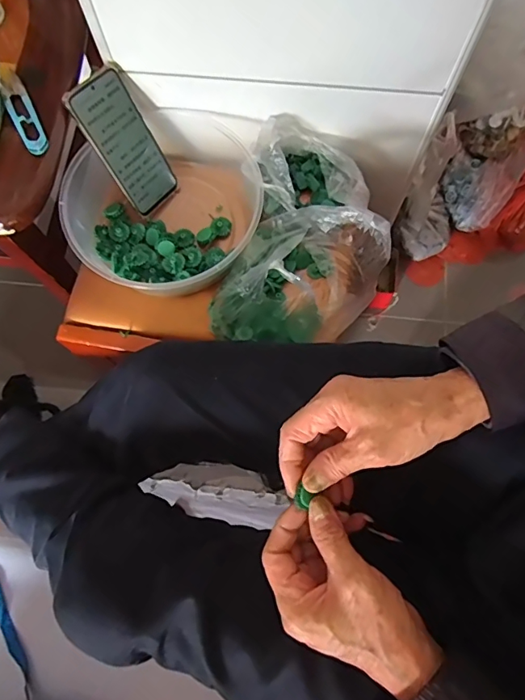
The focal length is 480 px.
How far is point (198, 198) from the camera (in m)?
0.560
